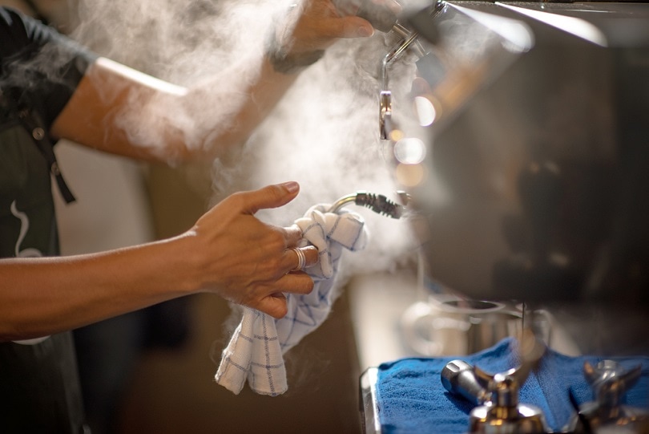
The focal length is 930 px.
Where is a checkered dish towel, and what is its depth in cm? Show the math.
Position in the image: (302, 313)
Edges: (236, 393), (352, 213)
Apparent span = √((352 − 236)² + (393 − 213)²) = 214 px
Physical span ≈ 24.0 cm
Depth = focal length × physical span ÷ apparent span = 930 × 24.0 ÷ 214 = 104.3 cm
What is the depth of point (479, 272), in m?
0.90
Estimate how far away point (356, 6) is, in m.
1.06
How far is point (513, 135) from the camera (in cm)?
86.1
